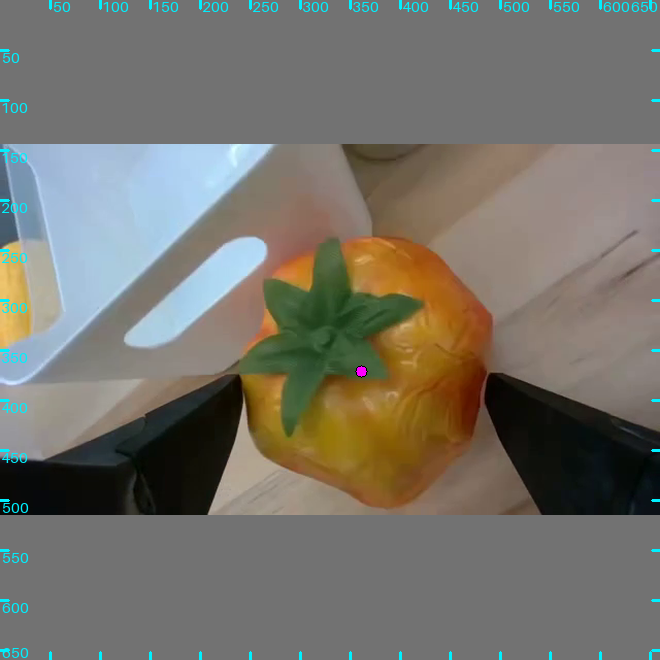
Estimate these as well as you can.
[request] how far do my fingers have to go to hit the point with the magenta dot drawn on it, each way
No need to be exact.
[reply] The end effector reaches the point with the magenta dot drawn on it with its fingertips after moving 4 millimetres to the left, 21 millimetres up and 27 millimetres back.
